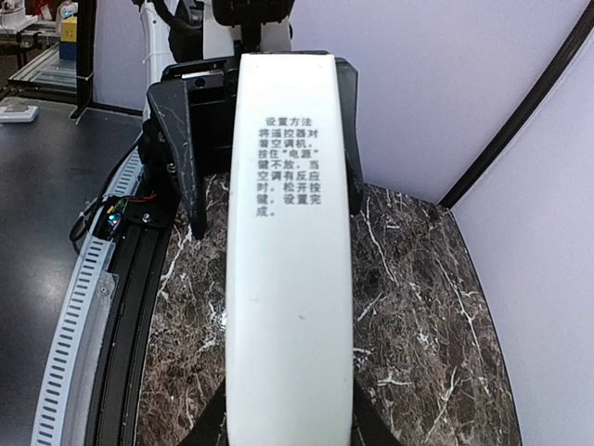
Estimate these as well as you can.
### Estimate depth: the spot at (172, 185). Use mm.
516 mm

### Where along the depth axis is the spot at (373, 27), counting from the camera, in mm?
518 mm

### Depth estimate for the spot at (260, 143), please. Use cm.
8 cm

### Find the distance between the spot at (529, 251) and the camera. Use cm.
59 cm

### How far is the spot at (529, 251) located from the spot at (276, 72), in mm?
765 mm

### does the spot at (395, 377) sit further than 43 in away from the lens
no

